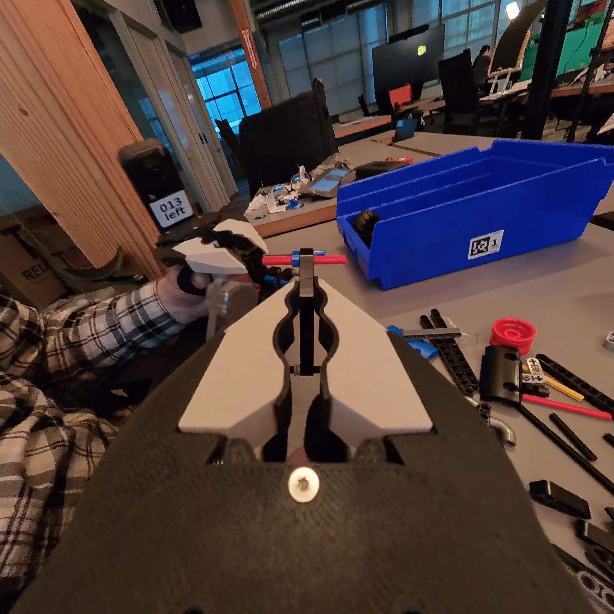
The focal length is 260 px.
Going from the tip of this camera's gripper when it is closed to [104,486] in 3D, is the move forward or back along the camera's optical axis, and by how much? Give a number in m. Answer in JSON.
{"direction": "back", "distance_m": 0.100}

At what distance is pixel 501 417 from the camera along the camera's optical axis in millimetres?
195

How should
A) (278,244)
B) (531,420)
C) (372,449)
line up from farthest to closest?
(278,244)
(531,420)
(372,449)

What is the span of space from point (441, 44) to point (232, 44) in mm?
3761

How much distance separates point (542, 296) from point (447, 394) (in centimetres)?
29.8

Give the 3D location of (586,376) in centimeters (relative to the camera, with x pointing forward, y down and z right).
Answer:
(20.2, 5.5, 22.0)

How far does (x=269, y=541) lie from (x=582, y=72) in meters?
2.718

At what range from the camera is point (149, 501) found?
4.7 cm

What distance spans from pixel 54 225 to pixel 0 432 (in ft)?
9.498

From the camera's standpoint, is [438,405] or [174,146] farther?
[174,146]

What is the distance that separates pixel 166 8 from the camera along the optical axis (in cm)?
411.2

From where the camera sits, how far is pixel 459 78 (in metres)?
1.904

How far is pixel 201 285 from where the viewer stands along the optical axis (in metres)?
0.247

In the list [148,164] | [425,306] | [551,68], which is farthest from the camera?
[551,68]

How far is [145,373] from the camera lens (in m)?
0.462

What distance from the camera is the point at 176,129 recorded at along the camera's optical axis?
12.527 ft

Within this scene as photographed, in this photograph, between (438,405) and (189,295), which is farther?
(189,295)

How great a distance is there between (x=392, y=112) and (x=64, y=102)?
4273 millimetres

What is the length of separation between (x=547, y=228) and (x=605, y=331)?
6.05 inches

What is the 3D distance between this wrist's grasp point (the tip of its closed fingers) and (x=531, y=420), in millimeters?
191

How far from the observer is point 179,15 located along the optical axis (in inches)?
168.62

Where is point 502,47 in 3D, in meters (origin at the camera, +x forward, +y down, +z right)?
(2.171, -2.184, 1.648)

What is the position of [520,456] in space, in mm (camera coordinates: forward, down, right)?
(173, 101, 143)

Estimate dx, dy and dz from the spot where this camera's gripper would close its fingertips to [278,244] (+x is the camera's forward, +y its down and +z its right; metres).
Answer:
(0.444, -0.131, -0.067)

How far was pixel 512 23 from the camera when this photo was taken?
2.095 metres

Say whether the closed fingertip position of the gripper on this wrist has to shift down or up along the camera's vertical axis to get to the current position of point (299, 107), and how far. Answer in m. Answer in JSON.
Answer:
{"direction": "up", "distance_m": 0.664}

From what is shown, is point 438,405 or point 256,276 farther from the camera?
point 256,276
